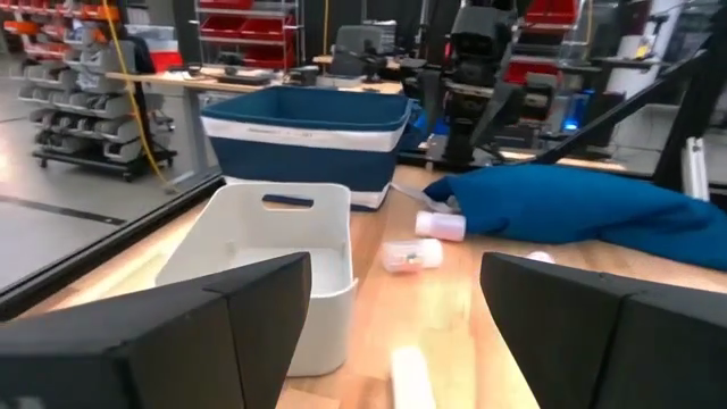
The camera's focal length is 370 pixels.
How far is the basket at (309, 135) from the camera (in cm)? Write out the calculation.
Actual size ~ 25.7 cm
Opposite edges: (210, 137), (396, 154)
Size in the image = sqrt((396 - 210)**2 + (154 - 137)**2) = 187 px
Depth = focal length * actual size / size in the image = 370 * 25.7 / 187 = 50.9 cm
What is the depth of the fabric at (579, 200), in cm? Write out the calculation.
Actual size ~ 9.6 cm
Opposite edges: (574, 241), (584, 170)
Size in the image = sqrt((584 - 574)**2 + (241 - 170)**2) = 72 px
Depth = focal length * actual size / size in the image = 370 * 9.6 / 72 = 49.3 cm
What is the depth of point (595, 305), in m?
0.07
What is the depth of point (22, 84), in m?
2.64
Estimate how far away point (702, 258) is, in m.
0.44
